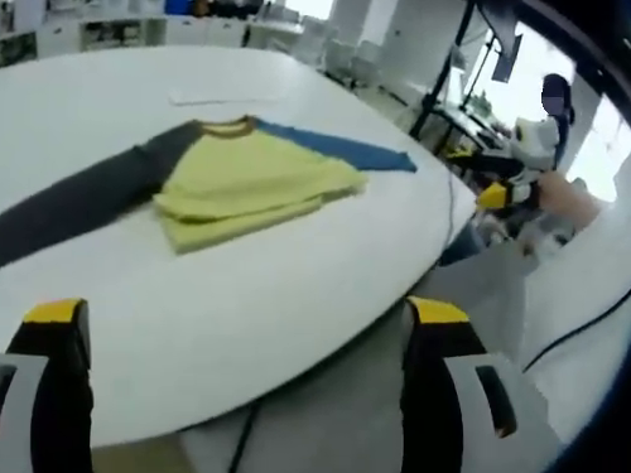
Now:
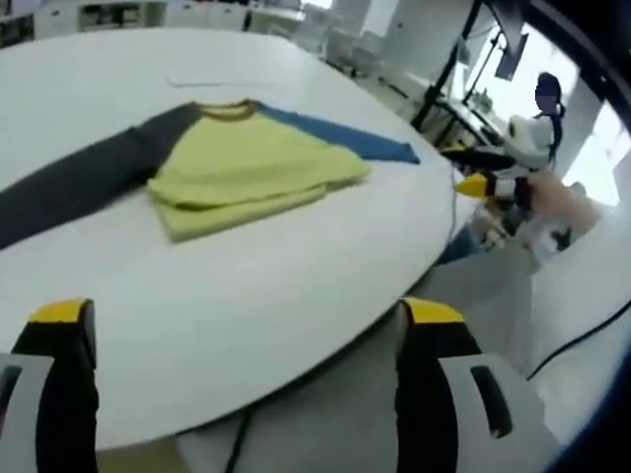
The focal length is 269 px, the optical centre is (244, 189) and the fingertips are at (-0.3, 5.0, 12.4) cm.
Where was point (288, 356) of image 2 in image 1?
[288, 355]
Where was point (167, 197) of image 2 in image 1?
[172, 211]
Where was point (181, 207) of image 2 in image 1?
[185, 220]
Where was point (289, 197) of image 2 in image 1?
[288, 208]
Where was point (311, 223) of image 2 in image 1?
[309, 233]
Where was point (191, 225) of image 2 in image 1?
[194, 237]
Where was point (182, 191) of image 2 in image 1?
[186, 205]
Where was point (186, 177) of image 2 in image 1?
[190, 192]
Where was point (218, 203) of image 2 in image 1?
[221, 216]
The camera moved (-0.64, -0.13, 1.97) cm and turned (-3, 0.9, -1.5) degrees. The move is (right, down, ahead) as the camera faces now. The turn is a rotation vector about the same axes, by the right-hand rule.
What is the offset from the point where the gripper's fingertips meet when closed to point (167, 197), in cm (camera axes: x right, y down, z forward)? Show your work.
In image 1: (172, 211)
Lens distortion: small
Without the rotation = (172, 211) rotated by (3, -0.9, 1.5) degrees = (167, 195)
Disparity in y = 195 - 197 = -2 px, too small to triangulate
Depth: about 30.9 cm
Right of the camera: about -9.1 cm
Down from the camera: about 0.9 cm
Offset = (right, down, depth) - fingertips = (-9.1, 0.9, 30.9) - (-0.3, 5.0, 12.4) = (-8.8, -4.1, 18.5) cm
Between the fingers? no
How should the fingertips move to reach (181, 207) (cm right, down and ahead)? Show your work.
In image 1: (185, 220)
Lens distortion: small
Without the rotation = (185, 220) rotated by (3, -0.9, 1.5) degrees = (180, 204)
Disparity in y = 204 - 207 = -3 px, too small to triangulate
Depth: about 31.1 cm
Right of the camera: about -7.5 cm
Down from the camera: about 2.1 cm
Offset = (right, down, depth) - fingertips = (-7.5, 2.1, 31.1) - (-0.3, 5.0, 12.4) = (-7.2, -2.9, 18.7) cm
Between the fingers? no
